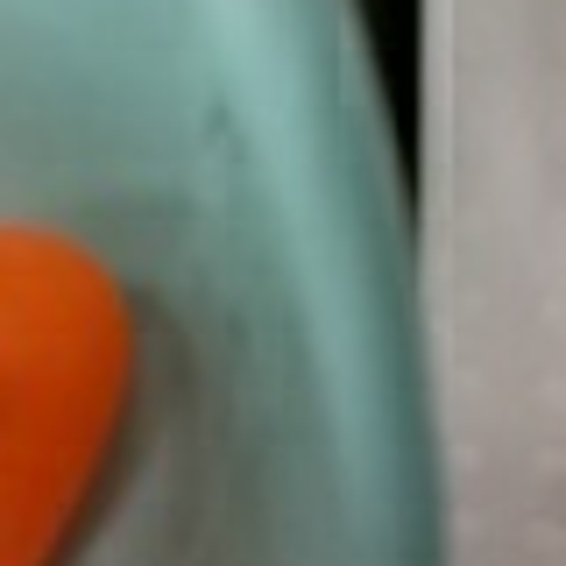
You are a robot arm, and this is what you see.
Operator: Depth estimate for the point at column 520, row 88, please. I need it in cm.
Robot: 7.3 cm
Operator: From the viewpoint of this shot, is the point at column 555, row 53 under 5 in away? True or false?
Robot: true
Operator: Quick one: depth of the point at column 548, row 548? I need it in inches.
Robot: 3.3 in
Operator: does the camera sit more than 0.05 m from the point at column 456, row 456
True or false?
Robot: true
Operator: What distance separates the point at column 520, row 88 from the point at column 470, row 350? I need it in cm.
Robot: 2.0 cm
